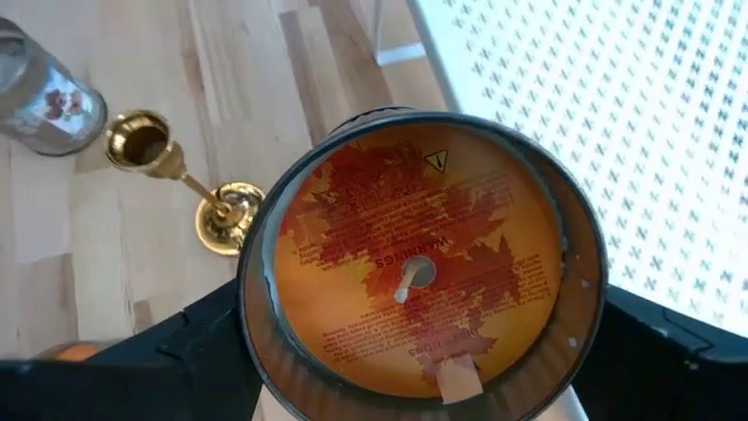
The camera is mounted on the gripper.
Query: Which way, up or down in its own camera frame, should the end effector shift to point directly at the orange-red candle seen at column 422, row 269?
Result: Up.
